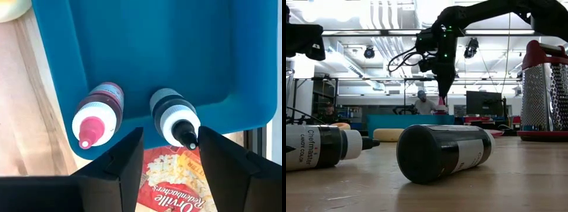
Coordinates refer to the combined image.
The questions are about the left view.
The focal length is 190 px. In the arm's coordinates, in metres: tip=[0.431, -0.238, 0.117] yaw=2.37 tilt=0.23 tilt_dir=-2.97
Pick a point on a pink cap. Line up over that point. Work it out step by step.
Pink cap: at (94, 120)
Where the gripper would land: (165, 123)
Error right in the image ≈ -0.049 m
Error up in the image ≈ 0.006 m
Image right, in the arm's axes = (cos(yaw), sin(yaw)) = (cos(2.37), sin(2.37)) = (-0.717, 0.697)
Image up, in the arm's axes = (-sin(yaw), cos(yaw)) = (-0.697, -0.717)
Move = error right · image right + error up · image up = -0.049 · (-0.717, 0.697) + 0.006 · (-0.697, -0.717) = (0.031, -0.038) m
Target = tip + move = (0.431, -0.238) + (0.031, -0.038) = (0.462, -0.276) m
Length of the move = √(0.031² + (-0.038)²) = 0.049 m
Lined up before the move (within 0.02 m)? 0.049 ≥ 0.02, so no
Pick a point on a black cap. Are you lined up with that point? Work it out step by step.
Black cap: at (185, 133)
Where the gripper would land: (165, 123)
Error right in the image ≈ 0.011 m
Error up in the image ≈ -0.003 m
Image right, in the arm's axes = (cos(yaw), sin(yaw)) = (cos(2.37), sin(2.37)) = (-0.717, 0.697)
Image up, in the arm's axes = (-sin(yaw), cos(yaw)) = (-0.697, -0.717)
Move = error right · image right + error up · image up = 0.011 · (-0.717, 0.697) + (-0.003) · (-0.697, -0.717) = (-0.006, 0.010) m
Target = tip + move = (0.431, -0.238) + (-0.006, 0.010) = (0.425, -0.228) m
Length of the move = √((-0.006)² + 0.010²) = 0.012 m
Lined up (within 0.02 m)? 0.012 < 0.02, so yes
